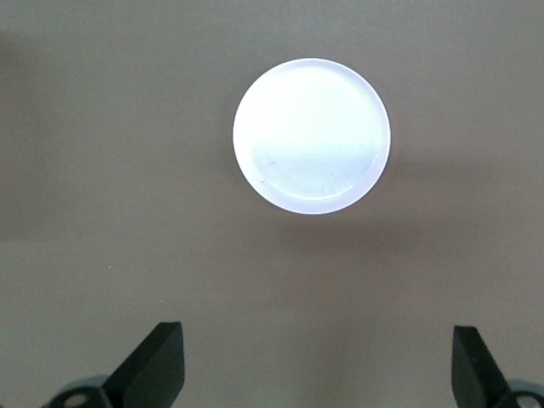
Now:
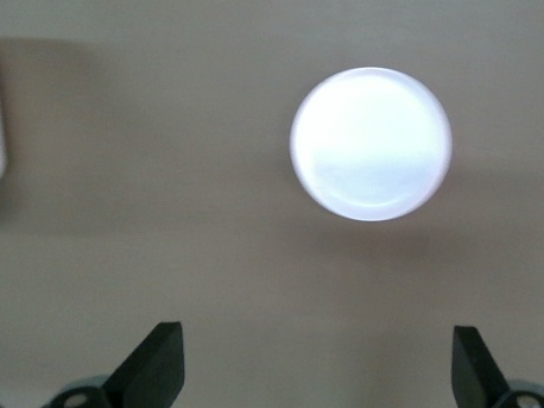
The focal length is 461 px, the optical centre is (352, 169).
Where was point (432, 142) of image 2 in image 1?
[375, 133]
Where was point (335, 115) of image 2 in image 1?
[276, 108]
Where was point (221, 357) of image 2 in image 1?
hidden
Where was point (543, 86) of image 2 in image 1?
[482, 76]
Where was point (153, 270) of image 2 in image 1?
[90, 272]
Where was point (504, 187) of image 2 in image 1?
[447, 177]
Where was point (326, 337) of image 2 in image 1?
[274, 332]
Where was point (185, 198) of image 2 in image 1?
[122, 195]
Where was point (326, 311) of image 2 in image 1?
[273, 306]
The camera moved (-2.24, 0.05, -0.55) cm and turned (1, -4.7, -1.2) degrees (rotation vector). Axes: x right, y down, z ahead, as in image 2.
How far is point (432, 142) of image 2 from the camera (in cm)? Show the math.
Same point in image 1: (375, 133)
Lens distortion: small
Corrected for the turn = (375, 133) rotated by (-1, 4.7, 1.2) degrees = (414, 142)
Shift in x = 414 - 432 = -18 px
Pixels from centre = 414 - 352 = 62 px
Depth = (focal length * move right - pixels from centre * move ahead) / shift = (461 * (-2.24) - 62 * (-0.55)) / (-18) = (-1032.64 - (-34.1)) / (-18) = -998.54 / (-18) = 55.5 cm
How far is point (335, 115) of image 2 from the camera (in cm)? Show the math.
Same point in image 1: (276, 108)
Lens distortion: small
Corrected for the turn = (276, 108) rotated by (-1, 4.7, 1.2) degrees = (316, 116)
Shift in x = 316 - 335 = -19 px
Pixels from centre = 316 - 352 = -36 px
Depth = (focal length * move right - pixels from centre * move ahead) / shift = (461 * (-2.24) - (-36) * (-0.55)) / (-19) = (-1032.64 - 19.8) / (-19) = -1052.44 / (-19) = 55.4 cm
